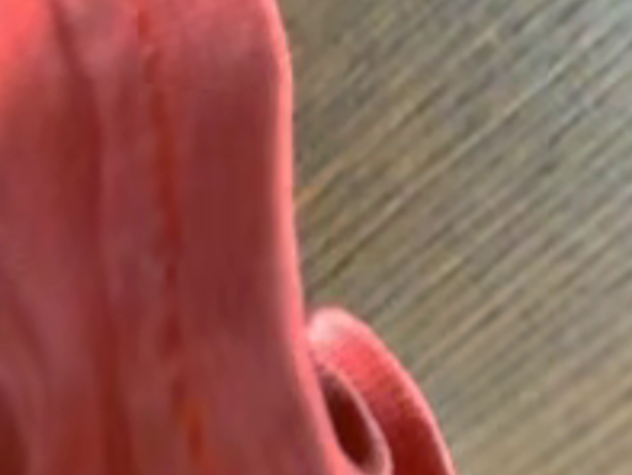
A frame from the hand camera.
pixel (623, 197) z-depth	84 mm
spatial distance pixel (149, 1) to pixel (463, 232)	31 mm
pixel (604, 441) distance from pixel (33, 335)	51 mm
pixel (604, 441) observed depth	97 mm
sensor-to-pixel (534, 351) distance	91 mm
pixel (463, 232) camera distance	85 mm
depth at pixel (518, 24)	77 mm
